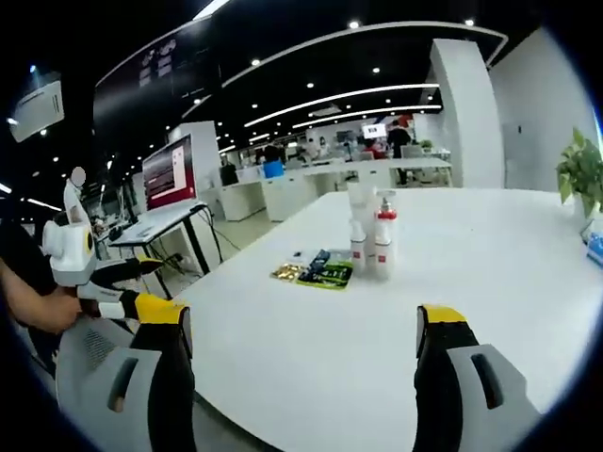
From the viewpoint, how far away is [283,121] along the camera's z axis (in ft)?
17.026

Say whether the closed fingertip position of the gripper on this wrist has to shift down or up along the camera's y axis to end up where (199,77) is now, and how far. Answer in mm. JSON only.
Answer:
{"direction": "up", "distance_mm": 510}

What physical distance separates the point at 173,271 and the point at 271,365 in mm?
2391

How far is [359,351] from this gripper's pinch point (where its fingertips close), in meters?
0.178

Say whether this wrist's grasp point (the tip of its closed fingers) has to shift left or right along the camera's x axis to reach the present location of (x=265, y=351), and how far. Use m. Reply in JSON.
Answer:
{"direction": "left", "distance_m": 0.070}

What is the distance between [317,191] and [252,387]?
121.24 inches

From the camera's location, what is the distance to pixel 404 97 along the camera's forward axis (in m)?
4.237

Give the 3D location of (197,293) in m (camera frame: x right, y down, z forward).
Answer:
(-0.267, 0.180, 0.430)

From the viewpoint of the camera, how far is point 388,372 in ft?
0.604

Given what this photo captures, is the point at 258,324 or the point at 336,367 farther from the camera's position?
the point at 258,324

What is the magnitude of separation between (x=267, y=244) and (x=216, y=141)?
4697mm

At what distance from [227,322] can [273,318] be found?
93 millimetres

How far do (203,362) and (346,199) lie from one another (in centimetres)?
100.1

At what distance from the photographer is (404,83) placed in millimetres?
3385

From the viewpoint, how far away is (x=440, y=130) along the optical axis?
4060 mm

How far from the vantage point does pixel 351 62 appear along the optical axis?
2.789 metres

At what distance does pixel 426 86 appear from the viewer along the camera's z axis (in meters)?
3.064

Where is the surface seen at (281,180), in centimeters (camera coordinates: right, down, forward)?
(-33.4, -63.8, 297.6)

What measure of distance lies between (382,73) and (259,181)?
3457mm

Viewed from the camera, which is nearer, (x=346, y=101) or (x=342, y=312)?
(x=342, y=312)

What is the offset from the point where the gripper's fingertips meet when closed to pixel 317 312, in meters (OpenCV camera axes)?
(0.013, 0.105, 0.202)

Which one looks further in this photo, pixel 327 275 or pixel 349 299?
pixel 327 275

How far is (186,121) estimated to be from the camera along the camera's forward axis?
12.752 feet

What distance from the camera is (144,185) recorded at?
0.643m

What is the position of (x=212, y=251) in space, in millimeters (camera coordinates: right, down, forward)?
(-1012, 331, 2048)

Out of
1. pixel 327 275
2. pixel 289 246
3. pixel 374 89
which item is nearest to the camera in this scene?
pixel 327 275

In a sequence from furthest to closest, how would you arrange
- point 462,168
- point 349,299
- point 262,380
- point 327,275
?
point 462,168
point 327,275
point 349,299
point 262,380
